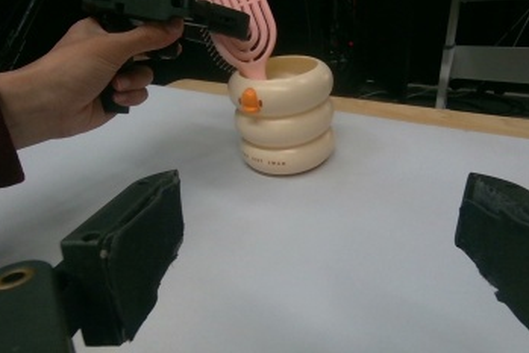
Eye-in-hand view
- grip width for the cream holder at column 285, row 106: 9.4 cm
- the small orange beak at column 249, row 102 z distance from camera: 28.9 cm
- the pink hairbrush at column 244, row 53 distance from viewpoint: 30.7 cm
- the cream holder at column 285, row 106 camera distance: 29.0 cm
